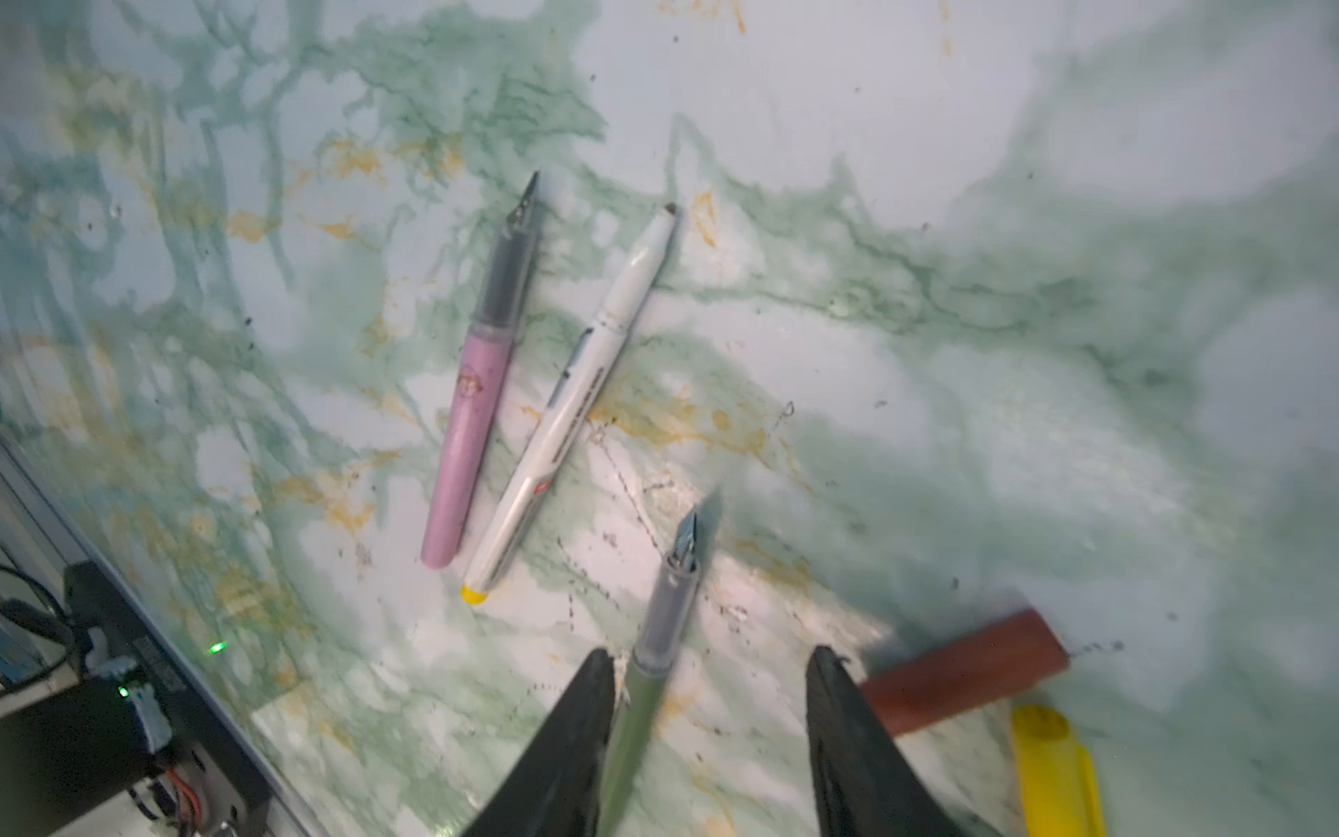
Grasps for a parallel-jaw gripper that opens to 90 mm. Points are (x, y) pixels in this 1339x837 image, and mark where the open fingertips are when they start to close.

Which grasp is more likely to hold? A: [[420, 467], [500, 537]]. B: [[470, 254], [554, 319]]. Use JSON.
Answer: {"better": "B", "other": "blocked"}

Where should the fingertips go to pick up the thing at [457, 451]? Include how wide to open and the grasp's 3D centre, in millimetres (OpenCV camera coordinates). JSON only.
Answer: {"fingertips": [[450, 376], [524, 418]], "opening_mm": 31, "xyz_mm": [-67, -3, 142]}

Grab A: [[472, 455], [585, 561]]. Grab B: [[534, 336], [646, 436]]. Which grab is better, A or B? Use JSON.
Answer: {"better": "B", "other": "blocked"}

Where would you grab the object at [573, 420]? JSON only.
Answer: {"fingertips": [[526, 397], [603, 471]]}

